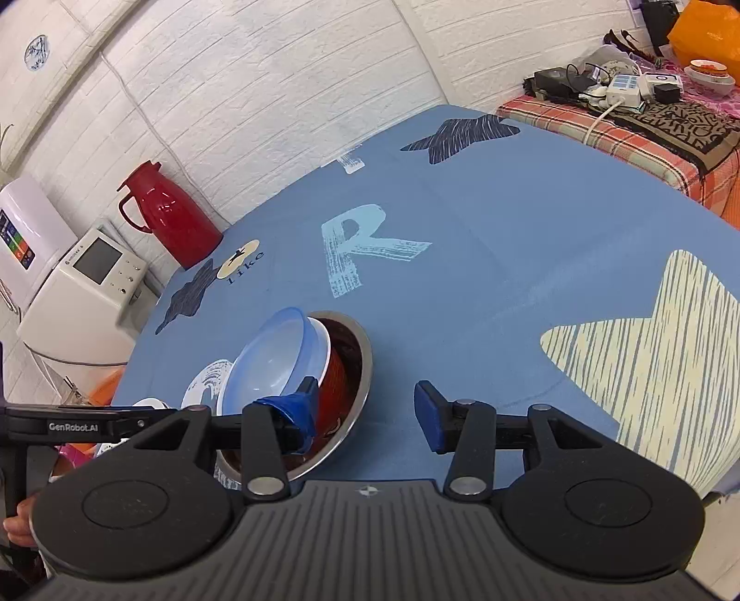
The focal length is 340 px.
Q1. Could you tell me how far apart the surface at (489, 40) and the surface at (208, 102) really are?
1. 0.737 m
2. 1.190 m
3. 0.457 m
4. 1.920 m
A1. 1

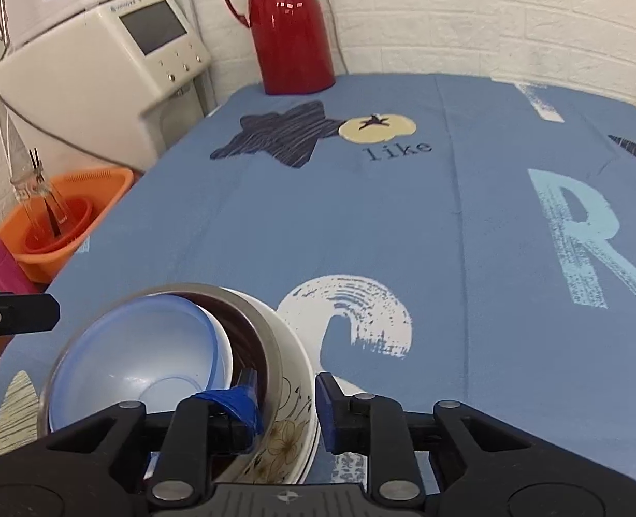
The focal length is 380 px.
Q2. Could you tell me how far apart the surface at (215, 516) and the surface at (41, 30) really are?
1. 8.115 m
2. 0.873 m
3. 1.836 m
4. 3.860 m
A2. 2

